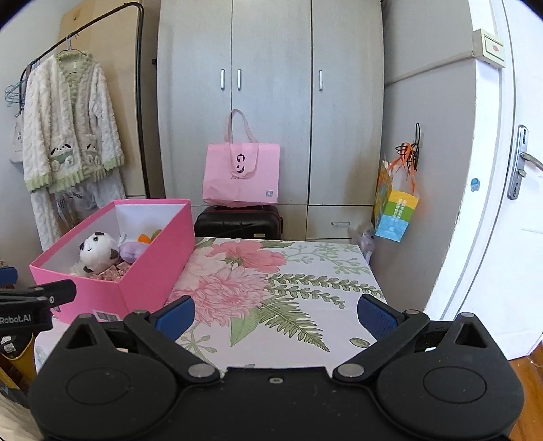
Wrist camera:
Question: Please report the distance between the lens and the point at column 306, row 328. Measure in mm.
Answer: 342 mm

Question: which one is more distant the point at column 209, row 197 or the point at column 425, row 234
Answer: the point at column 209, row 197

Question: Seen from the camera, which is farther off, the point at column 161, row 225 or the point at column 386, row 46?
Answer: the point at column 386, row 46

